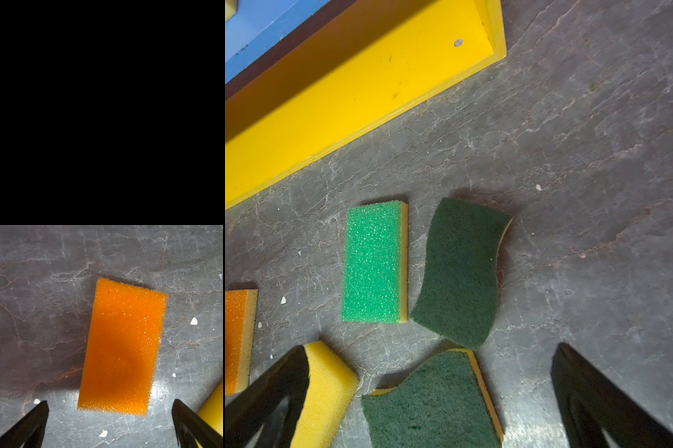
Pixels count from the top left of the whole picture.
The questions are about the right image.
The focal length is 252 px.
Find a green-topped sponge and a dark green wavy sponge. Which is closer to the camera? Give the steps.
Green-topped sponge: pixel (373, 261), depth ≈ 25.8 cm
Dark green wavy sponge: pixel (433, 400), depth ≈ 20.5 cm
Comparison: 20.5 < 25.8
Closer to the camera: dark green wavy sponge
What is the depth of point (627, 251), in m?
0.194
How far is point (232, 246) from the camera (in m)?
0.388
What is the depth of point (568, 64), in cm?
24.1
